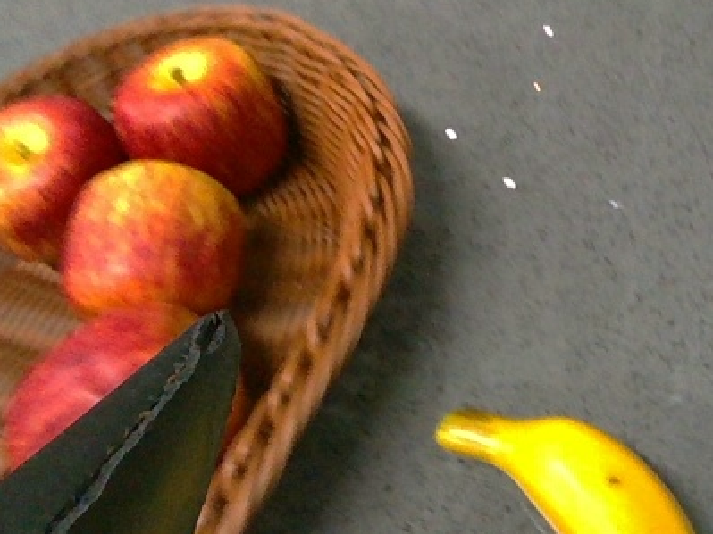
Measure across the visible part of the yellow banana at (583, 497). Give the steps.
Real size ≈ 3.4 cm
Edges: (554, 528), (628, 450)
Apparent size = √((628 − 554)² + (528 − 450)²) = 108 px
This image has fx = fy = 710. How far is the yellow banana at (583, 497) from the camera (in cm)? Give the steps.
Distance = focal length × real size ÷ apparent size = 710 × 3.4 ÷ 108 = 22.4 cm
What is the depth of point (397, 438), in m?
0.279
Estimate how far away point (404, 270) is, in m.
0.330
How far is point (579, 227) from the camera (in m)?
0.330
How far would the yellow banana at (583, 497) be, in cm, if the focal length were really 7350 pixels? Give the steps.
Distance = focal length × real size ÷ apparent size = 7350 × 3.4 ÷ 108 = 231.4 cm
